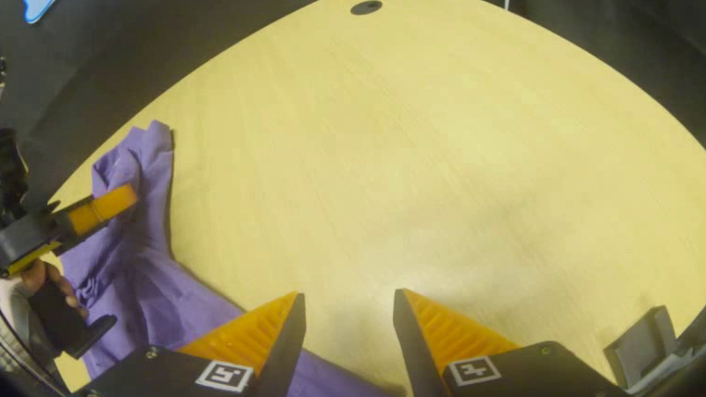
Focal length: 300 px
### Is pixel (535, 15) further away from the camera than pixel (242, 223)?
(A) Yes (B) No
(A) Yes

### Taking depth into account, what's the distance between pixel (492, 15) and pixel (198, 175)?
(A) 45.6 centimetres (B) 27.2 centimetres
(A) 45.6 centimetres

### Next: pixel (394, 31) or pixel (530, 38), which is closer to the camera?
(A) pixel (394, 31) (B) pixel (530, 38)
(B) pixel (530, 38)

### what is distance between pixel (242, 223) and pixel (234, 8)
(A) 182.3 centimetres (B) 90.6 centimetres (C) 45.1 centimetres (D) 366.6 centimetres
(C) 45.1 centimetres

